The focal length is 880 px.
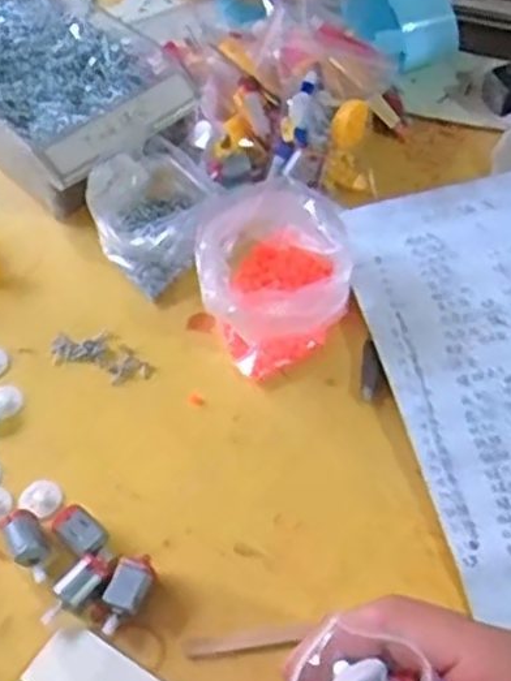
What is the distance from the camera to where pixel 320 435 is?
1.607 feet

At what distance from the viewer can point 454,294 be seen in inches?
20.69

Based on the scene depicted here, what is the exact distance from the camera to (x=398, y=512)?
45.7 centimetres

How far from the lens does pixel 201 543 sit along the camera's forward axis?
1.494 ft

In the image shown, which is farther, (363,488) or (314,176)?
(314,176)

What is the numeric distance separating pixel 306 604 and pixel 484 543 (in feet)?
0.31

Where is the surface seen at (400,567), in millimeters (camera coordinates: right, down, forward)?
(72, 112, 438)

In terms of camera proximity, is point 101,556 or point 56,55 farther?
point 56,55

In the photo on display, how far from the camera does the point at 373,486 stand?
0.47m

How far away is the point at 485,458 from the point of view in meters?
0.47

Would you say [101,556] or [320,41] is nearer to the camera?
[101,556]

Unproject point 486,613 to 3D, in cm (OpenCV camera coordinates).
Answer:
(11.1, 13.1, 42.1)

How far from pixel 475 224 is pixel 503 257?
33 millimetres

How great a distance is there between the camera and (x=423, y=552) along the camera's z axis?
1.447ft

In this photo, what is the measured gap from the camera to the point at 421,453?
0.47 meters

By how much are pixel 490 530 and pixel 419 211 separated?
22.2 centimetres

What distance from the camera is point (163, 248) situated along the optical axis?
1.801ft

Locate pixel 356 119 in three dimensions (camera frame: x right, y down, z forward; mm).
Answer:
(67, -147, 590)

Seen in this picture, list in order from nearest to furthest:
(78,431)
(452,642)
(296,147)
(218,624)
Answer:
(452,642), (218,624), (78,431), (296,147)

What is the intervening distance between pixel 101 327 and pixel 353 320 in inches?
6.09

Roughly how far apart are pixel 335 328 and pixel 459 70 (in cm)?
26.6

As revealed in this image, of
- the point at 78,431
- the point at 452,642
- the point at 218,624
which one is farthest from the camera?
the point at 78,431

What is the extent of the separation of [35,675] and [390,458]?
208 mm
